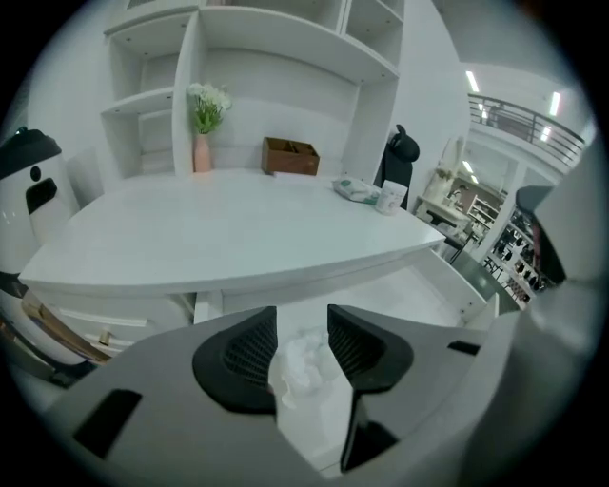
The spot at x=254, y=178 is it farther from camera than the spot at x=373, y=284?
Yes
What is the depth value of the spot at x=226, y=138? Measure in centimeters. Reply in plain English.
In camera coordinates, the spot at x=226, y=138 has a depth of 45.6 centimeters.
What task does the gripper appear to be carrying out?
The gripper appears to be placing a crumpled, whitish item into an open drawer or picking it up from there.
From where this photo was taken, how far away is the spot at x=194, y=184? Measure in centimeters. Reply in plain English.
From where the picture was taken, the spot at x=194, y=184 is about 30.0 centimeters away.
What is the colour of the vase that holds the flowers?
Pink
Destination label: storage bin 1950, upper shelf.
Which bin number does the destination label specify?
The destination label specifies bin number 1950.
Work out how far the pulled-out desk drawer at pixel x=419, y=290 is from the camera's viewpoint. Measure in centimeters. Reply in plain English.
The range from the camera to the pulled-out desk drawer at pixel x=419, y=290 is 30.5 centimeters.
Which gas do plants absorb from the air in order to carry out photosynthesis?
Carbon dioxide
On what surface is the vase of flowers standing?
The vase is standing on a white desk with shelving built above it.
